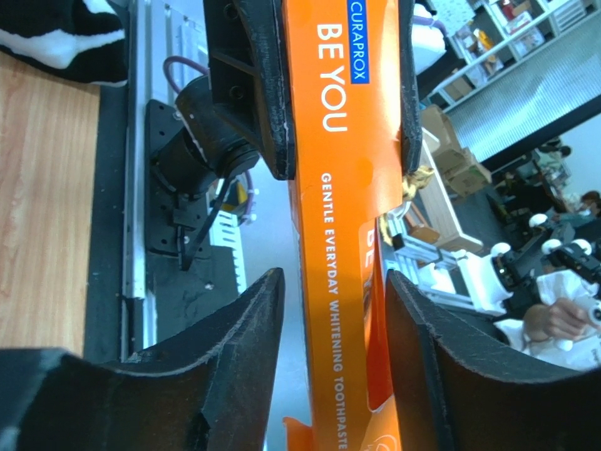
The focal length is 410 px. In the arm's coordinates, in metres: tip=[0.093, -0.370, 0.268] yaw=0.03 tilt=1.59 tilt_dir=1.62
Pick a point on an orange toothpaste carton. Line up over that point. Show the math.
Orange toothpaste carton: pixel (343, 38)
Going straight down, the gripper lands at: (74, 426)
Error right in the picture ≈ -0.054 m (measured in the arm's xy plane; from this camera angle, the point appears right of the landing spot)
Error up in the picture ≈ 0.024 m
Picture right, in the arm's axes = (cos(yaw), sin(yaw)) = (cos(0.03), sin(0.03)) = (1.000, 0.030)
Picture up, in the arm's axes = (-sin(yaw), cos(yaw)) = (-0.030, 1.000)
Move = error right * picture right + error up * picture up = -0.054 * (1.000, 0.030) + 0.024 * (-0.030, 1.000) = (-0.055, 0.022) m
New position = tip + move = (0.093, -0.370) + (-0.055, 0.022) = (0.038, -0.348) m
Distance to move = sqrt((-0.055)^2 + 0.022^2) = 0.059 m
Lined up before moving (within 0.02 m)? 0.059 >= 0.02, so no
